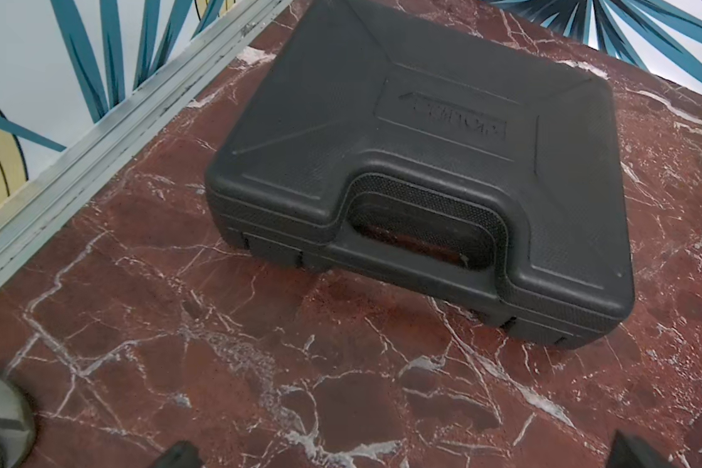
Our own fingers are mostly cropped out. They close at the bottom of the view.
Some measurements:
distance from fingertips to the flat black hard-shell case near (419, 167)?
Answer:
About 157 mm
